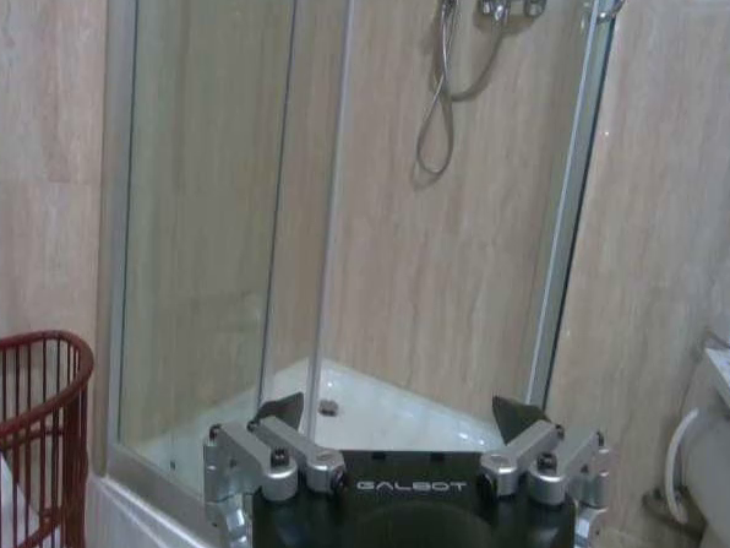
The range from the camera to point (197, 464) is 80.7 cm.
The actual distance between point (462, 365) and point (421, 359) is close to 14.1 cm.
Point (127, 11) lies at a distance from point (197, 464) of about 66.8 cm.
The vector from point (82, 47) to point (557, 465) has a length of 89.4 cm.
